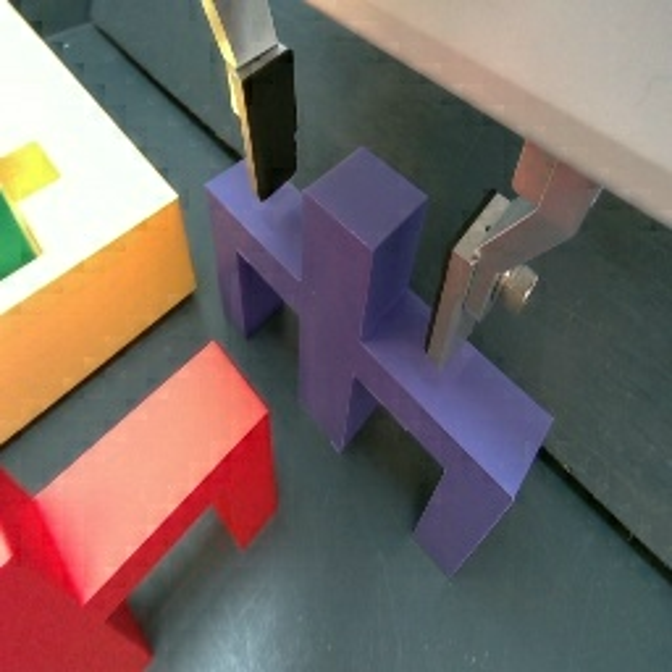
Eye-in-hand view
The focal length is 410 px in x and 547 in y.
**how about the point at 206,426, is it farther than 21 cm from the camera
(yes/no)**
no

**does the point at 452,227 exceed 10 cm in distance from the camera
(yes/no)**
yes

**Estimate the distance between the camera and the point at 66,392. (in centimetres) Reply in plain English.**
It's 20.3 cm away.

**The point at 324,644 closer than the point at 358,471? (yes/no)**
yes

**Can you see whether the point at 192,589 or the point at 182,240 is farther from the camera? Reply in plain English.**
Probably the point at 182,240.

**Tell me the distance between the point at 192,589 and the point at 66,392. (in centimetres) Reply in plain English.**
It's about 10.1 cm.

